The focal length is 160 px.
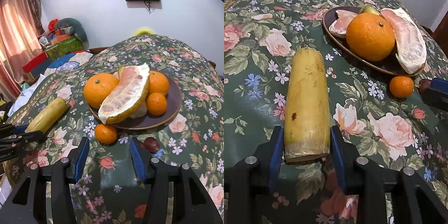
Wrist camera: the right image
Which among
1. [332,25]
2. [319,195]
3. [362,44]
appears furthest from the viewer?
[332,25]

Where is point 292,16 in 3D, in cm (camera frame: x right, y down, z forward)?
(-6.7, -15.7, 21.8)

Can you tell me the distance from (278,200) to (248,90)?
100mm

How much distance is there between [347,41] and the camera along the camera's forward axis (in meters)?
0.186

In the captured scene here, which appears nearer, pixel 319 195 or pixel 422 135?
pixel 319 195

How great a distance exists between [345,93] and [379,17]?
0.112 meters

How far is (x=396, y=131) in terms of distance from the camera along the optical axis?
16.9 centimetres

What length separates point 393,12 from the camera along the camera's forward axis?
199 mm

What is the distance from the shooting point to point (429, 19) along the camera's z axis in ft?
5.631

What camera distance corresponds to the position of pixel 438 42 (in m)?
1.781

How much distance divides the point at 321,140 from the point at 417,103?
0.536 ft

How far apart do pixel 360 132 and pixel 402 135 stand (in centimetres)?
5.4

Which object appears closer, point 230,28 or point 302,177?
point 302,177

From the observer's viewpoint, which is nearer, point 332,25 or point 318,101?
point 318,101

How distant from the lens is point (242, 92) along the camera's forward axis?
0.410 feet

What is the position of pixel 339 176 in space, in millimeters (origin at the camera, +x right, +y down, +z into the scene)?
(3, 36, 83)

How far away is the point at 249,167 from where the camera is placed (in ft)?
0.224

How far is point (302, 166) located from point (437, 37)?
2509mm

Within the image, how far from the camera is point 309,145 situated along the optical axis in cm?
10.5

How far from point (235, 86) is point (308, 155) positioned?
0.093 metres

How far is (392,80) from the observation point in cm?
19.1

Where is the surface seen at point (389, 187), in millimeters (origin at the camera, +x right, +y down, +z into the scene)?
(29, 40, 72)

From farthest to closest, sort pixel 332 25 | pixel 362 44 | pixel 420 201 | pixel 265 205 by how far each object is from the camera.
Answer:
pixel 332 25
pixel 362 44
pixel 265 205
pixel 420 201
